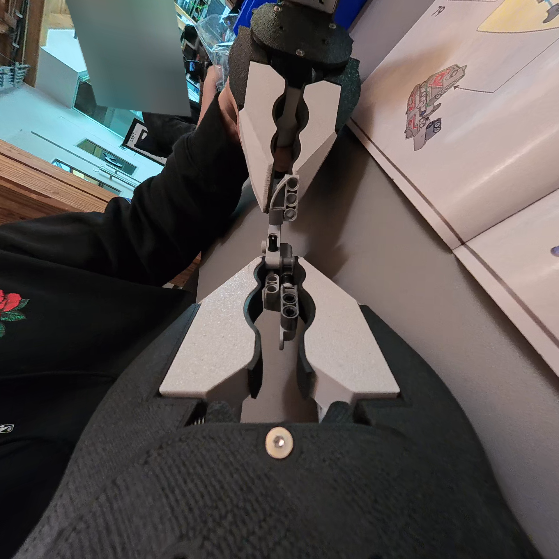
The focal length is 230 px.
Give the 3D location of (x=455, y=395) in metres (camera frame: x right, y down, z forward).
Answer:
(0.066, 0.044, 0.089)

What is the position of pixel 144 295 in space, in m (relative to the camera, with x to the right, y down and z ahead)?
(-0.201, 0.024, 0.348)

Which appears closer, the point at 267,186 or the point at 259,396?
the point at 267,186

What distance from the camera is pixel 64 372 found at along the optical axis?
0.246 m

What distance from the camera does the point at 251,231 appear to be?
0.967 ft

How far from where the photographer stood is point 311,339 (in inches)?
3.10

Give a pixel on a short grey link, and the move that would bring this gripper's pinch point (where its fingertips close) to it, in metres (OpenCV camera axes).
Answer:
(272, 257), offset (-0.004, 0.002, -0.025)

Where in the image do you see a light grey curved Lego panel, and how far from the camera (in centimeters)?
(287, 196), 13.0 centimeters

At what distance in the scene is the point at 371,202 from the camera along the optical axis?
15.7cm

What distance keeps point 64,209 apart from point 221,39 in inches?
29.12

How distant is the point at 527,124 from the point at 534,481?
0.407 ft

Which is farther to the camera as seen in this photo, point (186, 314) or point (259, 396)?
point (259, 396)

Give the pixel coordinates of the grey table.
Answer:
[378, 272]

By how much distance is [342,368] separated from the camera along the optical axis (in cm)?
6.9

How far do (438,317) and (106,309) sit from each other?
362mm

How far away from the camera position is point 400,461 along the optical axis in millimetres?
47

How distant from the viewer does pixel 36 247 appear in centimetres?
30.4

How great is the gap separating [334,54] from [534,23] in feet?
0.339

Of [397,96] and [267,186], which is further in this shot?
[397,96]

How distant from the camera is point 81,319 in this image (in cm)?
28.7
